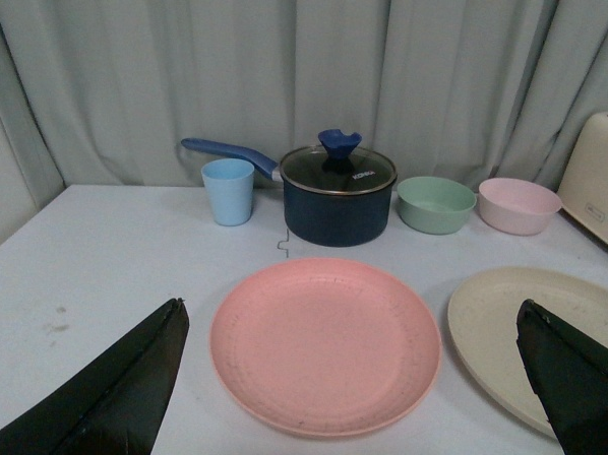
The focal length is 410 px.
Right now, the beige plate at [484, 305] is 0.419 m from the gripper tips.
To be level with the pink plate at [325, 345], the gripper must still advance 0.223 m.
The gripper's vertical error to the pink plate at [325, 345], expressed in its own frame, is 0.260 m down.
